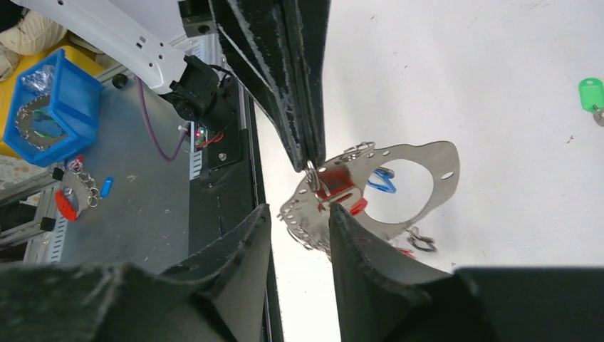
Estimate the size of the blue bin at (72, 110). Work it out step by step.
Actual size ≈ 24.3 cm
Opposite edges: (17, 152), (87, 74)
Size in the image = sqrt((87 - 17)^2 + (152 - 74)^2) = 105 px
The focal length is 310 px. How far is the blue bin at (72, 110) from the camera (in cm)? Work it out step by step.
Depth = focal length * actual size / size in the image = 310 * 24.3 / 105 = 71.7 cm
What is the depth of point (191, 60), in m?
0.50
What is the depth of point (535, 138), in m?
0.38
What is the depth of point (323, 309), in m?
0.40
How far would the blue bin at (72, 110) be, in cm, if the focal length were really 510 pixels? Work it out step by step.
Depth = focal length * actual size / size in the image = 510 * 24.3 / 105 = 118.0 cm
